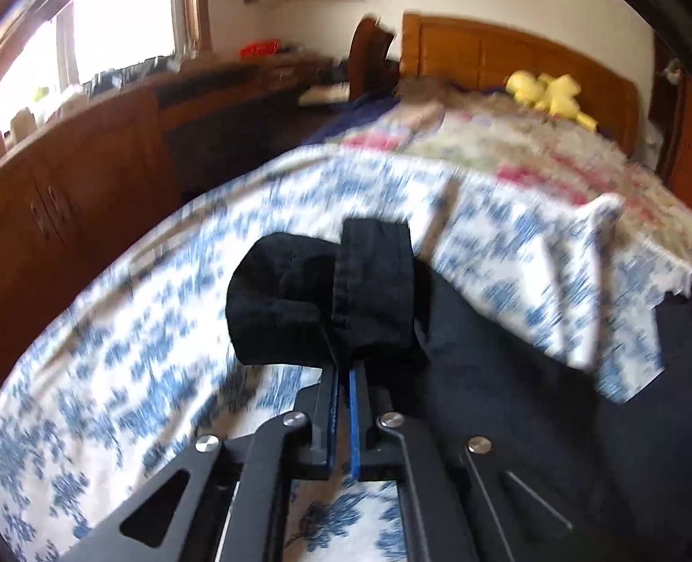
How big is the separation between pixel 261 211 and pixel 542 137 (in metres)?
0.990

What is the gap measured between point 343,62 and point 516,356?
1642mm

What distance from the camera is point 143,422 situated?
0.347 ft

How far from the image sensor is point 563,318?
14.1cm

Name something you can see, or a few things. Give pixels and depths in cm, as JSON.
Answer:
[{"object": "sleeve cuff", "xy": [371, 288], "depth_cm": 11.6}, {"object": "blue-floral bedspread", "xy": [121, 375], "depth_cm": 12.6}]

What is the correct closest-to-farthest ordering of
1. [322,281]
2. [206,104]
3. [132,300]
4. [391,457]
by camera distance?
1. [391,457]
2. [322,281]
3. [132,300]
4. [206,104]

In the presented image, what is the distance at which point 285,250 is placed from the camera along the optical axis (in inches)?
4.83

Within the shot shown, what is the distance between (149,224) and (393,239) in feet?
2.590

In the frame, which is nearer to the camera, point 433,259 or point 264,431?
point 264,431

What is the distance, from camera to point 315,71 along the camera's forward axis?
47.87 inches

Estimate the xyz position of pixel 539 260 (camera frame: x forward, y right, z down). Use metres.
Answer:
(0.184, 0.153, -0.017)

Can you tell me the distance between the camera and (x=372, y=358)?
115mm

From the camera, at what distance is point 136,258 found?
0.220 metres

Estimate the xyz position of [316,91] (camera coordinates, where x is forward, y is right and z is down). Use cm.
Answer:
(107.5, -13.5, -87.4)

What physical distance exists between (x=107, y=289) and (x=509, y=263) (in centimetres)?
34.5

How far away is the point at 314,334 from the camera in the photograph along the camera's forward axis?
10.7 cm

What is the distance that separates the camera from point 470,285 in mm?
181

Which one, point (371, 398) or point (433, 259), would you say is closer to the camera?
point (371, 398)
